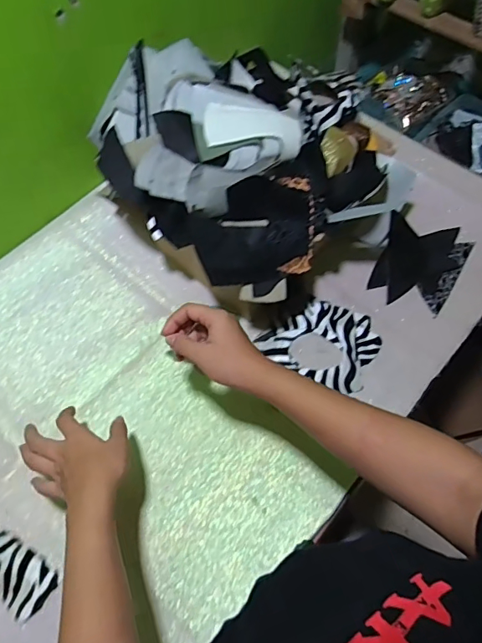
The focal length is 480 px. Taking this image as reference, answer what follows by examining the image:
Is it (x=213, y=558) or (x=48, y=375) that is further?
(x=48, y=375)

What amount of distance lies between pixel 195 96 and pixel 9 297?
0.393 meters

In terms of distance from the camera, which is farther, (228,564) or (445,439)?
(228,564)

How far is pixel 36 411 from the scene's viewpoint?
638 millimetres

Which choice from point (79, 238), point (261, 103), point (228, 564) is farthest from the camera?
point (79, 238)

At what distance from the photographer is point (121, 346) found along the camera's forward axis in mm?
682

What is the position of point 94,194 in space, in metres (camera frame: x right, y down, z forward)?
(-0.232, -0.205, 0.766)

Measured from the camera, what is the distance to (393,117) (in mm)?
926

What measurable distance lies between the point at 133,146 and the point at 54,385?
12.99 inches

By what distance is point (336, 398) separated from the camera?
445 millimetres

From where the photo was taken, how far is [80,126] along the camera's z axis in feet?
2.250

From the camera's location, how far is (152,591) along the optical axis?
54.4 centimetres

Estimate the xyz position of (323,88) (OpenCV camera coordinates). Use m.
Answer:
(0.117, -0.330, 0.655)

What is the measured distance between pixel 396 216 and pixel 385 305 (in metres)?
0.135

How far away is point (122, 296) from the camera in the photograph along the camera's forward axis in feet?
2.366

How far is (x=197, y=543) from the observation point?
563mm

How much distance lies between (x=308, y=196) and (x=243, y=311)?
7.28 inches

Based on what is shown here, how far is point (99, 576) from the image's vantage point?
0.395 meters

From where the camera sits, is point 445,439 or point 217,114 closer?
point 445,439

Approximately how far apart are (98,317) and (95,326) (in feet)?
0.051

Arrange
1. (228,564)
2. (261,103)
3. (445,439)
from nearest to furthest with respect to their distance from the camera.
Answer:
(445,439), (228,564), (261,103)

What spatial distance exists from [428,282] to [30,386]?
579 mm

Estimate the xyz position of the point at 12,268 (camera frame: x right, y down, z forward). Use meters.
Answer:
(-0.345, -0.081, 0.735)
